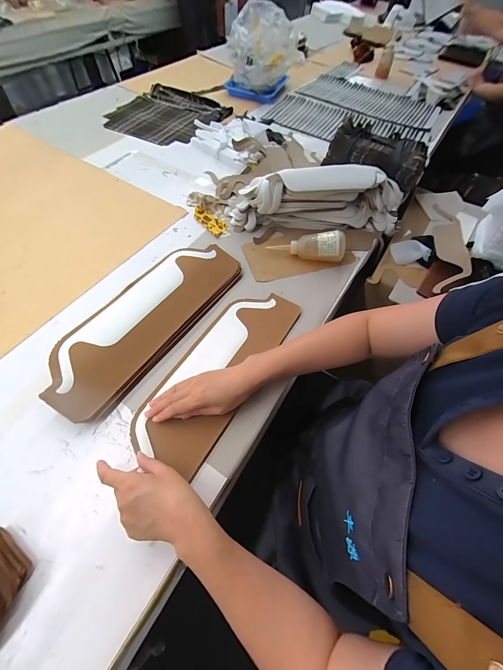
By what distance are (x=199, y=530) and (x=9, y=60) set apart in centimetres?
235.7

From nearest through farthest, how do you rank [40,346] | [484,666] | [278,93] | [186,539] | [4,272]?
1. [484,666]
2. [186,539]
3. [40,346]
4. [4,272]
5. [278,93]

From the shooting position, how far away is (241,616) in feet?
0.894

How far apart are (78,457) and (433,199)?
3.594 feet

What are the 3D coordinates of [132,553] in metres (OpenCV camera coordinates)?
(-0.152, 0.281, 0.339)

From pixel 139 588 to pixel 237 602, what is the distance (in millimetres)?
133

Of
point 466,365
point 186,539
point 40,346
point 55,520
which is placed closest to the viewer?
point 466,365

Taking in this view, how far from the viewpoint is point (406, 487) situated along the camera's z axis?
224 millimetres

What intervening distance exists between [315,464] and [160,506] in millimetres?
264

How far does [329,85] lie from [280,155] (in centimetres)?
81.8

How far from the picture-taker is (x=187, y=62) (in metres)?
1.290

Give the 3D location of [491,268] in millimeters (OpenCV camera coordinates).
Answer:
(584, -162, 643)

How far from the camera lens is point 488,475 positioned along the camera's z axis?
0.609 ft

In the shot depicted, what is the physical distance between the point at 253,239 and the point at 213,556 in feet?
1.916

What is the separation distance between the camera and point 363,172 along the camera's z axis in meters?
0.637

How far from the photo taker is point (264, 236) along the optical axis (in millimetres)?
644

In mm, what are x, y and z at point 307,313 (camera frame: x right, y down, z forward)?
(114, -45, 544)

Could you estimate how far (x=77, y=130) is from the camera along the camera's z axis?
84.6 centimetres

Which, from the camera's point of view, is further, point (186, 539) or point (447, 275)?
point (447, 275)

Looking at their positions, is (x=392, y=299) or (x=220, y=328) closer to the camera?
(x=220, y=328)

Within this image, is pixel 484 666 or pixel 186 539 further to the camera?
pixel 186 539

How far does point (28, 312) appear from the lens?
20.57 inches

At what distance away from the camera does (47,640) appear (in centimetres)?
30.1
